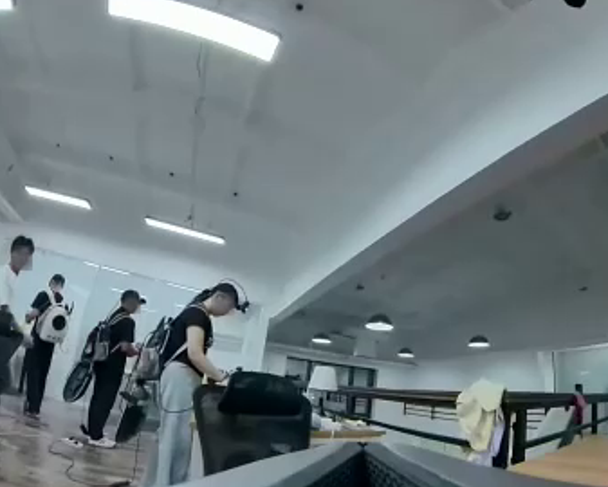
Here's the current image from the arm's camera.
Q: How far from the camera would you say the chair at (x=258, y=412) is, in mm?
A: about 950 mm
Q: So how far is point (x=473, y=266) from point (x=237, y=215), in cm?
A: about 409.5 cm
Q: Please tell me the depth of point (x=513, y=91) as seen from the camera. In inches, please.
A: about 50.0 in
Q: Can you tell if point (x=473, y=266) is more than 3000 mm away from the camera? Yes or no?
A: yes
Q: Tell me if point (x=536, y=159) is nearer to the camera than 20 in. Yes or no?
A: no
